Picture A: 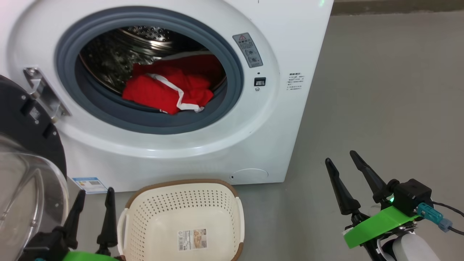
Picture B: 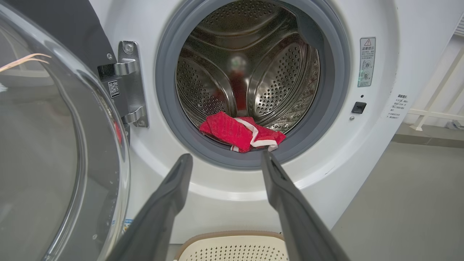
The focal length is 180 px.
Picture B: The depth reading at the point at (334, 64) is 0.275 metres.
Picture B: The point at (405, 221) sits 0.627 metres from the camera.
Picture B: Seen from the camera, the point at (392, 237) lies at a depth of 0.572 metres.
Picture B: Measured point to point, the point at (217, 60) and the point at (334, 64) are 0.360 metres apart.
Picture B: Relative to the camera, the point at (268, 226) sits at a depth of 0.464 metres.
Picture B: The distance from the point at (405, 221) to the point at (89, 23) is 1.022 metres.
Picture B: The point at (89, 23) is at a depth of 0.174 metres.
